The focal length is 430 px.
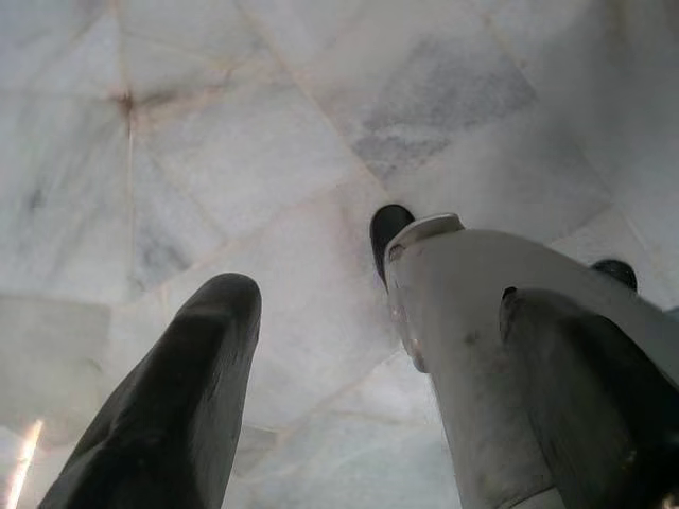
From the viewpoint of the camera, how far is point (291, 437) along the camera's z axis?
669 millimetres

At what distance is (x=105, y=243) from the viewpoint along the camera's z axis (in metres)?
0.66

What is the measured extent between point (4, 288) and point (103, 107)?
33.0 cm

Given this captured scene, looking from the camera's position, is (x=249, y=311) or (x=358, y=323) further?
(x=358, y=323)

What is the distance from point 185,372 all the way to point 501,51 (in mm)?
662

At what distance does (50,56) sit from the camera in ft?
2.12

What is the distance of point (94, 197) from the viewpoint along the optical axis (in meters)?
0.66

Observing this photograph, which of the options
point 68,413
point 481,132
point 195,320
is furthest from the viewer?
point 68,413

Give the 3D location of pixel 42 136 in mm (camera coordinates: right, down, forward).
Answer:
(-459, -182, 656)

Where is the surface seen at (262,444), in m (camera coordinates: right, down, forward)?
(-0.126, 0.298, 0.673)

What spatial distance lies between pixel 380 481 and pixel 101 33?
0.80m

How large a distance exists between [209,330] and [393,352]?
0.60m

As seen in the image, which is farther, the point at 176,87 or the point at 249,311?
the point at 176,87

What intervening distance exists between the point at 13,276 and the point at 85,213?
0.523ft

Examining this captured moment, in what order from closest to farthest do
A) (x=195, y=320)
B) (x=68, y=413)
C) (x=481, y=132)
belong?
(x=195, y=320) < (x=481, y=132) < (x=68, y=413)

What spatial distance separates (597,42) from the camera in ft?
1.94

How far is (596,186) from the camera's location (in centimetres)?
60.7

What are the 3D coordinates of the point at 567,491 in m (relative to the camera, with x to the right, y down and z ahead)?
(0.041, 0.043, 0.078)

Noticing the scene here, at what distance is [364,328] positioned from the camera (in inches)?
25.39

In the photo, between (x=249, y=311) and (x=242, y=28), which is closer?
(x=249, y=311)

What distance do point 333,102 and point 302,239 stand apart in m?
0.20

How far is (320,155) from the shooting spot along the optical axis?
0.63 m

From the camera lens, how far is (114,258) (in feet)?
2.18
